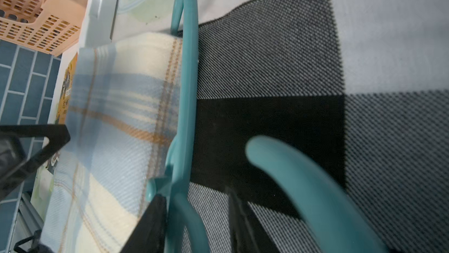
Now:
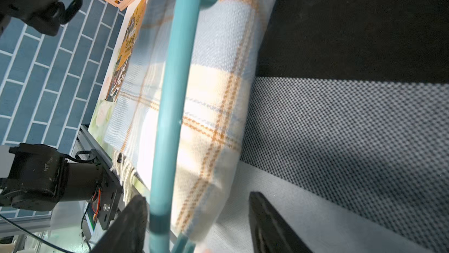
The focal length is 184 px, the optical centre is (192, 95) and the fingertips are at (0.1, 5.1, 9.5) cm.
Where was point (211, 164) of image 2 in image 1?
out of view
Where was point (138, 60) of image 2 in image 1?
[68, 148]
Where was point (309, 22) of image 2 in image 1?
[220, 134]
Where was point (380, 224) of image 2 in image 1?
out of view
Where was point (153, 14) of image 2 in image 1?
[79, 96]
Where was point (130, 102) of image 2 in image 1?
[66, 193]
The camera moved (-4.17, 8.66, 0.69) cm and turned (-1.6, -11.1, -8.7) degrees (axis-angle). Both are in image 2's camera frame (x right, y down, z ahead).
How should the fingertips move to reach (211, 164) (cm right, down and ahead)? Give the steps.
Match in image 1: out of view, so can't triangulate
Estimated depth ≈ 12.9 cm
Right of the camera ≈ 1.4 cm
Down from the camera ≈ 4.5 cm
From the fingertips = (right, down, depth) - fingertips = (1.4, 4.5, 12.9) - (0.1, 5.1, 9.5) = (1.3, -0.6, 3.4) cm
Would closing now pinch that exact spot? no
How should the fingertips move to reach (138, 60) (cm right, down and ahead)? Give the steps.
Match in image 1: (68, 148)
Lens distortion: small, but non-square pixels can throw off triangulation
Estimated depth ≈ 26.7 cm
Right of the camera ≈ -7.9 cm
Down from the camera ≈ -4.8 cm
From the fingertips = (right, down, depth) - fingertips = (-7.9, -4.8, 26.7) - (0.1, 5.1, 9.5) = (-8.0, -9.9, 17.2) cm
Would closing now pinch that exact spot? no
